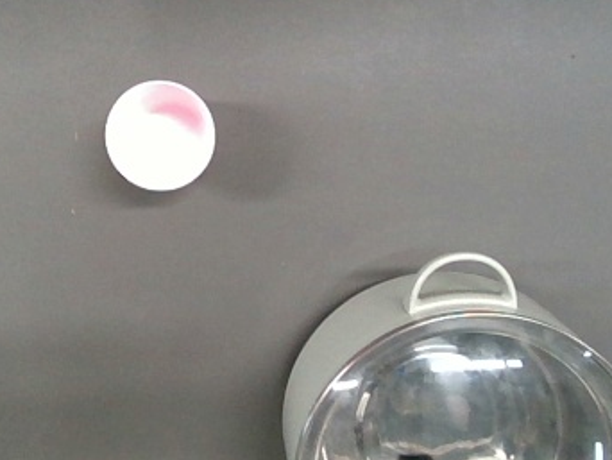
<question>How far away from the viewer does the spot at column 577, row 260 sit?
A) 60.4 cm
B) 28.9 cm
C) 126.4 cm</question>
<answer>A) 60.4 cm</answer>
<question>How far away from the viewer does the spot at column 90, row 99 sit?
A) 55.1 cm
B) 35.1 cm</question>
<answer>A) 55.1 cm</answer>
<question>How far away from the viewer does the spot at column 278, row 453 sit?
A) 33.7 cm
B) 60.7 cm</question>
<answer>B) 60.7 cm</answer>
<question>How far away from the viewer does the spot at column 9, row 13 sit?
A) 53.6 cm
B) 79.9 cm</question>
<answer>A) 53.6 cm</answer>
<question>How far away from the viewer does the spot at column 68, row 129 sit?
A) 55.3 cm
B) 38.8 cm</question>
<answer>A) 55.3 cm</answer>
